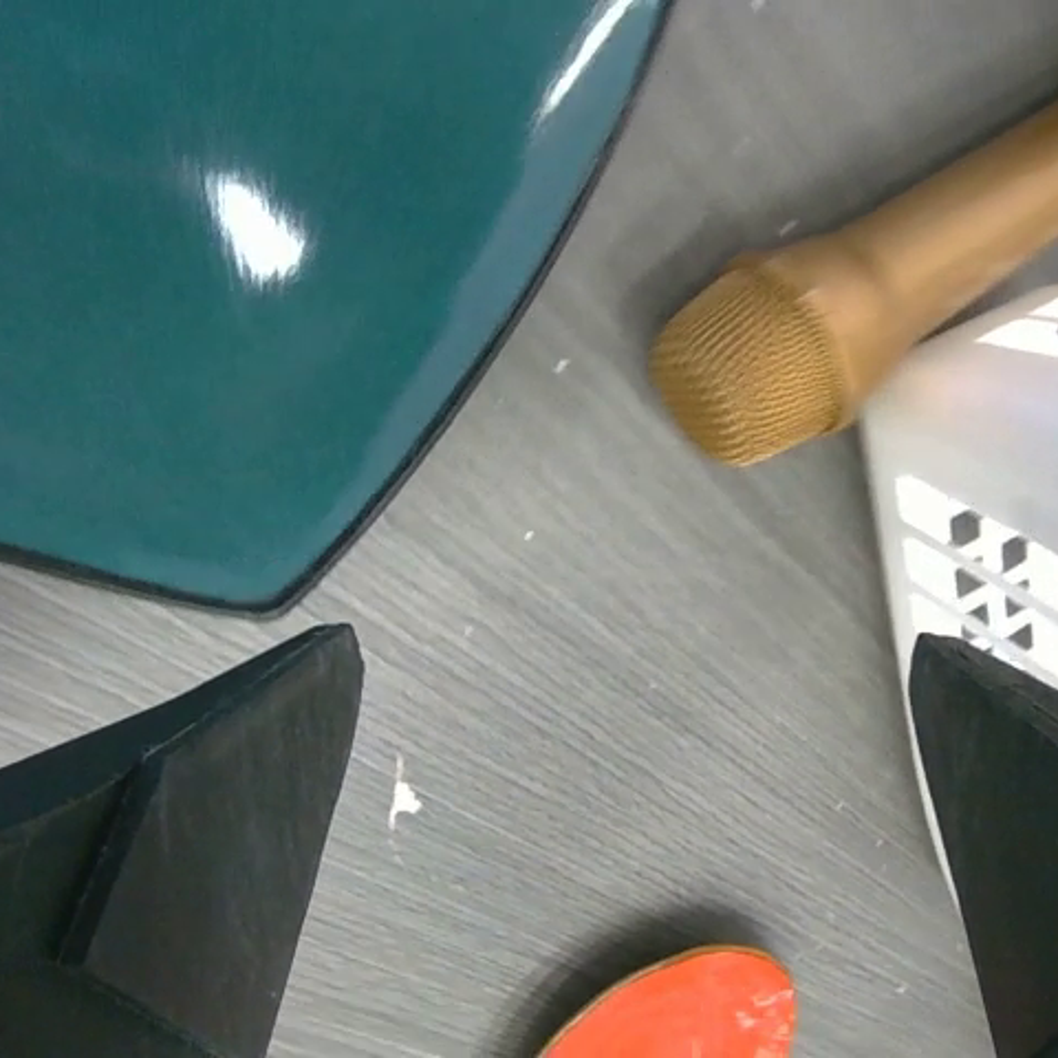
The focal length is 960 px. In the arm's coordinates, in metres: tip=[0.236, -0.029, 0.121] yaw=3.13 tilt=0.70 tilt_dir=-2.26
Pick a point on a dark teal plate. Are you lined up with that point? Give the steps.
Dark teal plate: pixel (137, 236)
Where the gripper would land, going straight down: (435, 479)
Gap right in the picture: about -0.058 m
Gap up in the picture: about 0.059 m
Picture right, in the arm's axes = (cos(yaw), sin(yaw)) = (cos(3.13), sin(3.13)) = (-1.000, 0.012)
Picture up, in the arm's axes = (-sin(yaw), cos(yaw)) = (-0.012, -1.000)
Move = gap right * picture right + gap up * picture up = -0.058 * (-1.000, 0.012) + 0.059 * (-0.012, -1.000) = (0.057, -0.060) m
Target = tip + move = (0.236, -0.029) + (0.057, -0.060) = (0.293, -0.089) m
Length of the move = sqrt(0.057^2 + (-0.060)^2) = 0.083 m
Lined up (within 0.02 m)? 0.083 >= 0.02, so no
